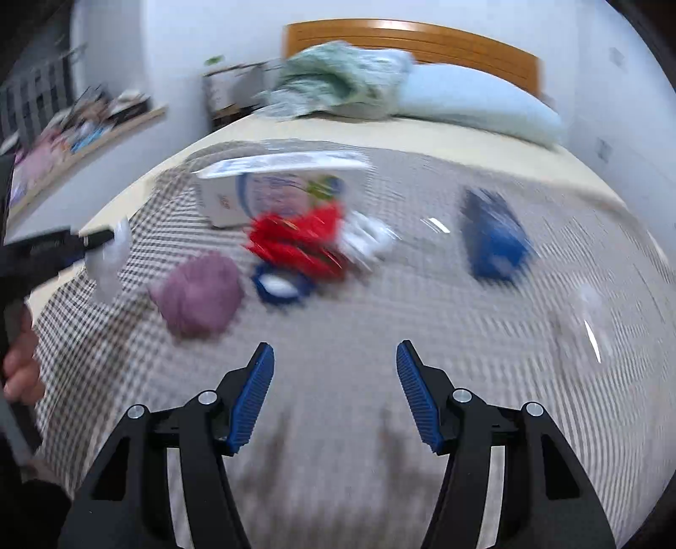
State how much farther from the camera the spot at x=144, y=118 is than the spot at x=406, y=410. Use millimeters. A rough figure will do. Digits only.
Answer: 753
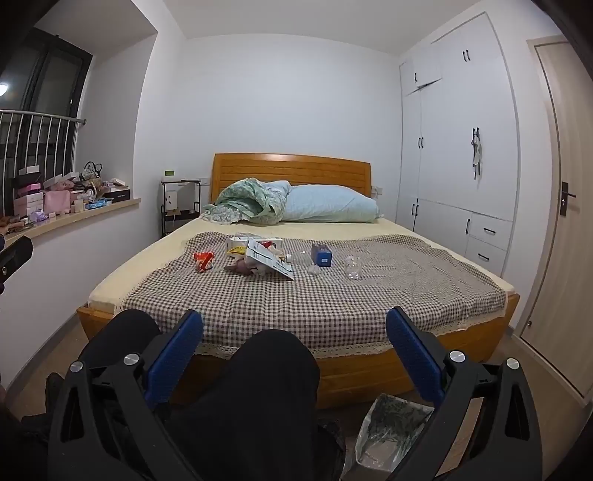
State how much farther from the camera the spot at x=328, y=85 is than the spot at x=490, y=255. Use millimeters. A rough figure will do. Digits only.
Answer: 956
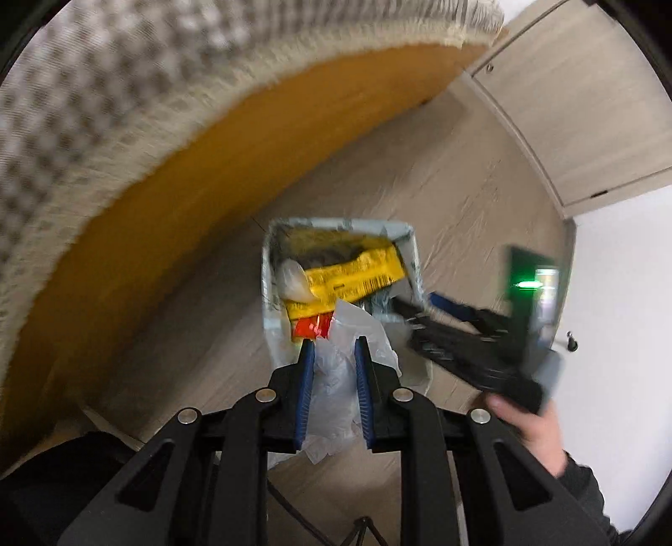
State how much farther from the camera the spot at x=271, y=135 is than the spot at x=386, y=439. Use millimeters. A rough figure will do. Digits only.
Answer: 147
